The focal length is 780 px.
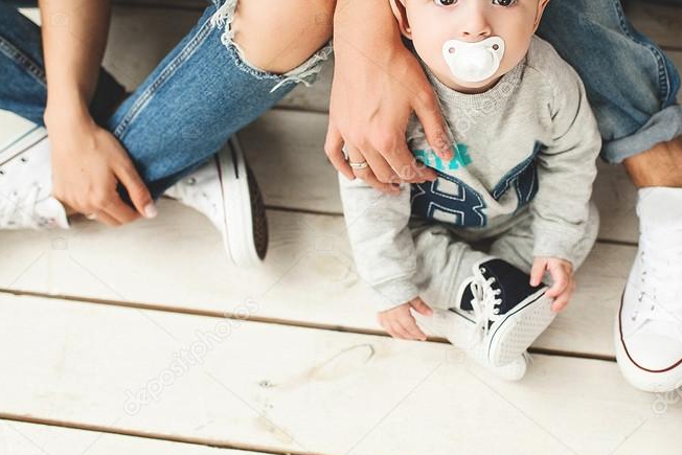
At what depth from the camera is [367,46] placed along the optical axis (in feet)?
2.48

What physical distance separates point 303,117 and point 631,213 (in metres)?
0.47

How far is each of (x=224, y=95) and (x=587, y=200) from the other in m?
0.42

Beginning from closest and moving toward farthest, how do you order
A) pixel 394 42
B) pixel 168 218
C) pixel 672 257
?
pixel 394 42, pixel 672 257, pixel 168 218

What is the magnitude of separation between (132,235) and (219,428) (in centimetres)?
28

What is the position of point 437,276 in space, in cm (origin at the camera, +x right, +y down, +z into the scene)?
(12, 6, 93)

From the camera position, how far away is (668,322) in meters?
0.89

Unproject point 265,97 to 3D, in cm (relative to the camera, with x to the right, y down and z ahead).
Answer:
(-8, -15, 88)

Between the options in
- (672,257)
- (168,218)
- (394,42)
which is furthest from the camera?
(168,218)

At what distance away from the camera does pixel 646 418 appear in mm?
922

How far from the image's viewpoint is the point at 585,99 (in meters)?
0.82

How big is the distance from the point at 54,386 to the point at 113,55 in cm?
47

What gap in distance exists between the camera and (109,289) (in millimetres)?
1049

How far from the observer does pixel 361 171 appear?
819mm

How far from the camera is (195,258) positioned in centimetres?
105

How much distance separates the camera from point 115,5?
46.3 inches

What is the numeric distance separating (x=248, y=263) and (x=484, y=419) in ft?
1.14

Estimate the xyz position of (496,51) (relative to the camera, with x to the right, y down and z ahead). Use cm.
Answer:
(14, -16, 69)

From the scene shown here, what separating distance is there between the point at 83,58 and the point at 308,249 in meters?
0.36

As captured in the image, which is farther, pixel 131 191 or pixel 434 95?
pixel 131 191

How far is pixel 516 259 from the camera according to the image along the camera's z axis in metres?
0.95

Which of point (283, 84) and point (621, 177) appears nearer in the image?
point (283, 84)

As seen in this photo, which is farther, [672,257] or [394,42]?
[672,257]
